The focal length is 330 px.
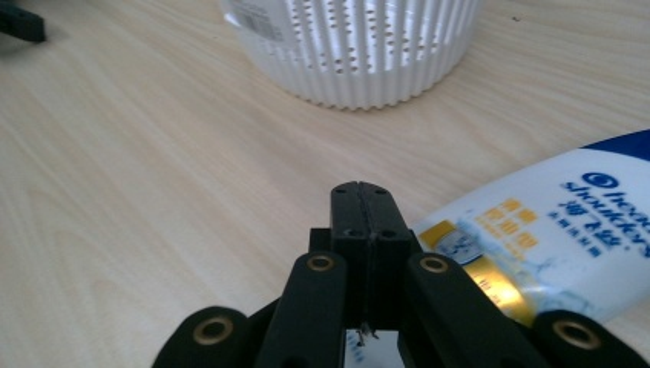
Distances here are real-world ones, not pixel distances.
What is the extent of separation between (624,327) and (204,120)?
0.225 metres

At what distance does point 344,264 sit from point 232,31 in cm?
22.5

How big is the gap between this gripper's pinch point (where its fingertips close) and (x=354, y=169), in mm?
64

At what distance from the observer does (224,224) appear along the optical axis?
171 mm

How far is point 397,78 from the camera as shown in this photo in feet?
0.541

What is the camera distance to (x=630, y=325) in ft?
0.412

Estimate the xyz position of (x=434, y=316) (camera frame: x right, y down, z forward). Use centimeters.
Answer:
(1.9, 2.3, 5.7)

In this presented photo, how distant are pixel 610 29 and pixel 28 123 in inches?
14.75

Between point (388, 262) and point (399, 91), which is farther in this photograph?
point (399, 91)

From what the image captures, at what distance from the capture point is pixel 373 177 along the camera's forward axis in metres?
0.171

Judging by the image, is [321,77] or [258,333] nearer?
[258,333]

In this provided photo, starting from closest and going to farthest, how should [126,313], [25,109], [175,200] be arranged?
[126,313] → [175,200] → [25,109]

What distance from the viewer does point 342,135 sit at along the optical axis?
0.185 meters

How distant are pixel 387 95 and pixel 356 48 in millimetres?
37

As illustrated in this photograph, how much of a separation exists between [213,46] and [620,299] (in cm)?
25.5

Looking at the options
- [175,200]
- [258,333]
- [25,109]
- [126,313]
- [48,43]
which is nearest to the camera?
[258,333]

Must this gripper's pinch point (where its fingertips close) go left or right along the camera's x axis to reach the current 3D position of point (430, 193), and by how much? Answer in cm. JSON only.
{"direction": "right", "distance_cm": 4.2}

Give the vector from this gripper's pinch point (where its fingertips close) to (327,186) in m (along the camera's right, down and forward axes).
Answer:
(-0.007, -0.005, 0.060)

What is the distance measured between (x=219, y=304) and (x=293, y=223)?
0.050m

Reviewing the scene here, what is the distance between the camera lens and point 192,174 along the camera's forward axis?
7.43 inches

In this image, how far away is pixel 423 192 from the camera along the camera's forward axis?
163mm

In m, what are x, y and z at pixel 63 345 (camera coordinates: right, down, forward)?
(-0.122, 0.076, 0.155)

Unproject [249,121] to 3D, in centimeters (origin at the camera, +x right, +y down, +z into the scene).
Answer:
(-4.5, -3.7, 20.0)

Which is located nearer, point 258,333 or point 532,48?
point 258,333

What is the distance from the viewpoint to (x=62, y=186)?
7.83 inches

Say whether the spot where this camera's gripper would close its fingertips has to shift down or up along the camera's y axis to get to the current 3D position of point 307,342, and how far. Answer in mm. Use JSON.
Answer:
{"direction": "down", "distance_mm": 18}

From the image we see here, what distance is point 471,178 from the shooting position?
162 mm
